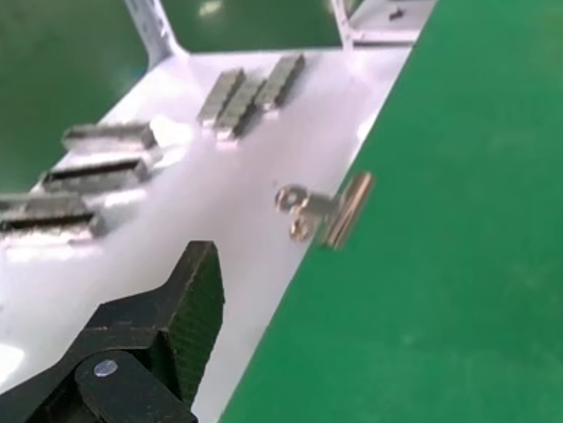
camera-to-point at 133,216 distance: 74.7 cm
camera depth of the point at 58,296: 68.6 cm
est. distance the point at 129,122 to the point at 388,180: 55.1 cm
the point at 287,22 z distance from camera: 268.1 cm
closer one (the point at 447,416, the point at 385,181): the point at 447,416
